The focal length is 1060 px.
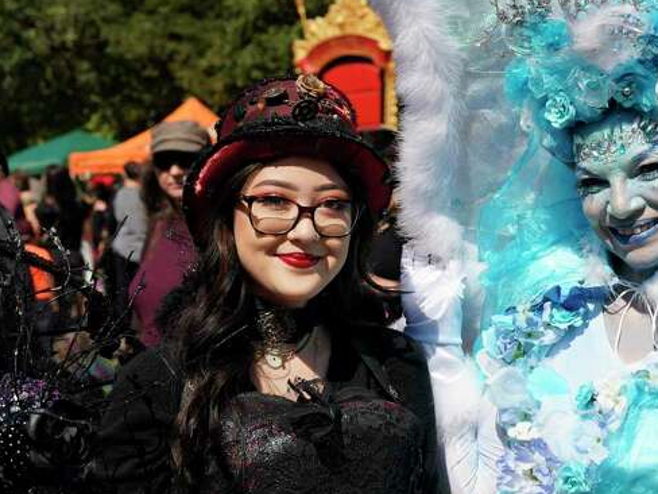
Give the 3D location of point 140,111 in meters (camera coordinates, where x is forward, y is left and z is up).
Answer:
(25.21, 4.43, 3.19)

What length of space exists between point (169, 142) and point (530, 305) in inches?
110

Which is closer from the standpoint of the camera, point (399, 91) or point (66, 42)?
point (399, 91)

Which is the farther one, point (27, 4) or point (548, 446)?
point (27, 4)

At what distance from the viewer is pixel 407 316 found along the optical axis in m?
2.11

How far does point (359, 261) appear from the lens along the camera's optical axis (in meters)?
2.02

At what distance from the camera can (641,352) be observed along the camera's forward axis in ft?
6.63

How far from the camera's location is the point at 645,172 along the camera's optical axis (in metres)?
1.94

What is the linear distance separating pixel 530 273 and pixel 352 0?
10981 millimetres

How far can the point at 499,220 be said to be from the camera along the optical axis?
86.2 inches

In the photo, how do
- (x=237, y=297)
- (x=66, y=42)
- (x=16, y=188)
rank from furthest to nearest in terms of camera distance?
(x=66, y=42) → (x=16, y=188) → (x=237, y=297)

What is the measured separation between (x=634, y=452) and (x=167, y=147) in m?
3.08

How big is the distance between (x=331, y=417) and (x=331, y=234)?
1.04 feet

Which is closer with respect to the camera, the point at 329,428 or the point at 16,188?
the point at 329,428

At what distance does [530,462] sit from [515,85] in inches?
28.3

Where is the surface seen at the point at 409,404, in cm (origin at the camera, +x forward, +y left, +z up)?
(194, -15, -29)

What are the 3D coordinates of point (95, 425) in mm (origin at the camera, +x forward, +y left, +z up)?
(1715, 377, -288)

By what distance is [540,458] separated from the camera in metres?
1.90

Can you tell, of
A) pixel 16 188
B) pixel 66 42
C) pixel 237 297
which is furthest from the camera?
pixel 66 42

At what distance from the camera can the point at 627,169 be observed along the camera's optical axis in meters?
1.94

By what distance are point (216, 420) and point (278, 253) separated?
1.00 feet

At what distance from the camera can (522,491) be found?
1919mm

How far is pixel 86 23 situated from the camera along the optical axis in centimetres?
2501
